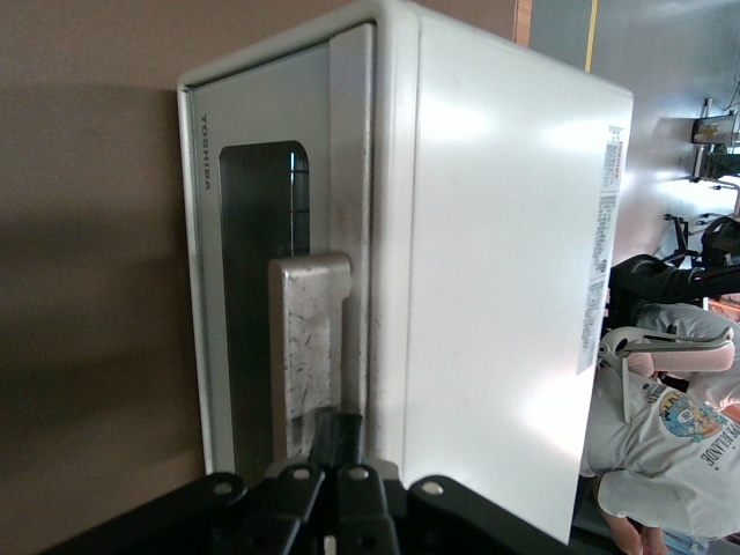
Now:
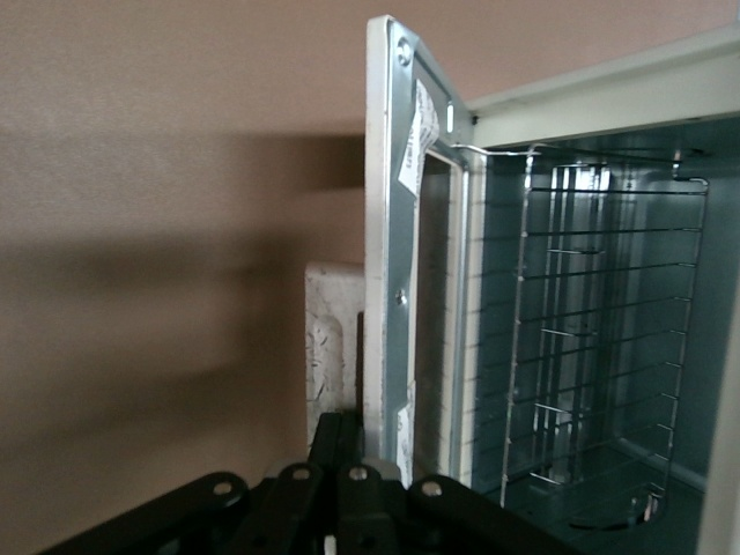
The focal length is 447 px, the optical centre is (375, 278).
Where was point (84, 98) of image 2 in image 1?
out of view
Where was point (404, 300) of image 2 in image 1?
moved
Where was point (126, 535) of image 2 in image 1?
on the gripper
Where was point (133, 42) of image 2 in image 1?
out of view
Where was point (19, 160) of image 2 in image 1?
out of view
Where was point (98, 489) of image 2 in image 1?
out of view
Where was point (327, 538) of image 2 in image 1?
on the gripper
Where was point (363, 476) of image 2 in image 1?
on the gripper
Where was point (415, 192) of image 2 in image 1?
moved
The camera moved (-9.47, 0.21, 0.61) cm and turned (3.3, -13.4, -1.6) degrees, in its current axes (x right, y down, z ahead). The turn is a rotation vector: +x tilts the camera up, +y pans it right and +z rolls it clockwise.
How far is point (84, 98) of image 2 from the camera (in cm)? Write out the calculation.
In image 1: out of view, so can't triangulate
Depth by eye: about 20.7 cm
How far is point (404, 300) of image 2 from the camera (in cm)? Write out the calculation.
In image 1: it moved, so can't triangulate
Depth by eye: about 14.0 cm
